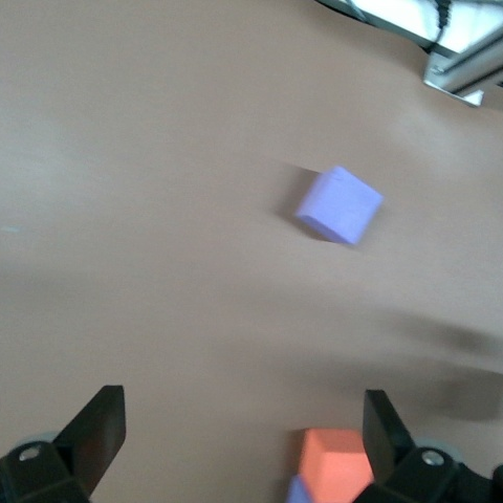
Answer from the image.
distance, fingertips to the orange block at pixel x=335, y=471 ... 33.4 cm
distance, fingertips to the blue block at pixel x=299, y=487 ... 38.2 cm
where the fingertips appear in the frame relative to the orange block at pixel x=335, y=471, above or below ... above
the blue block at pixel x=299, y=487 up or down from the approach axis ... down
